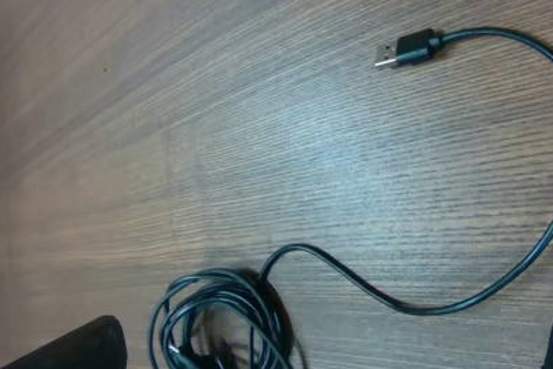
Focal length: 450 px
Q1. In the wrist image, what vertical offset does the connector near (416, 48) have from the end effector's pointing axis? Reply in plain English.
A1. Just 3.9 cm up.

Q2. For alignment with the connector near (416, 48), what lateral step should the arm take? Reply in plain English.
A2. Around 3.3 cm right.

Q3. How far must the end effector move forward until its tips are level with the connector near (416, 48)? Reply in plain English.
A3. The connector near (416, 48): 14.1 cm.

